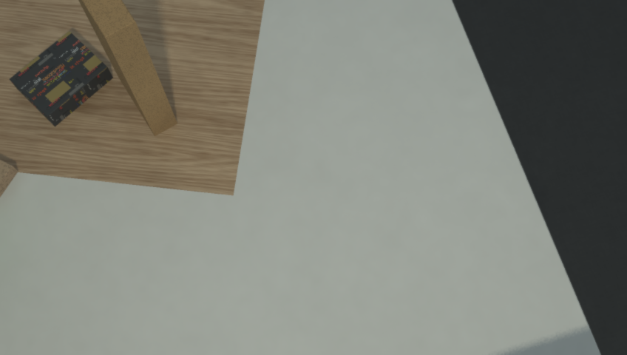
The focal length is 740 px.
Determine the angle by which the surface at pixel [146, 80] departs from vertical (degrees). approx. 0 degrees
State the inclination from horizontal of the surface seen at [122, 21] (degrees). approx. 0 degrees
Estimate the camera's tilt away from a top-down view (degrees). approx. 20 degrees
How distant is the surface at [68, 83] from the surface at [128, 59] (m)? approx. 0.204m
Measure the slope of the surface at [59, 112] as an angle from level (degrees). approx. 89 degrees
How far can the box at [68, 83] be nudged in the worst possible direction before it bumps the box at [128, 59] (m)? approx. 0.007m
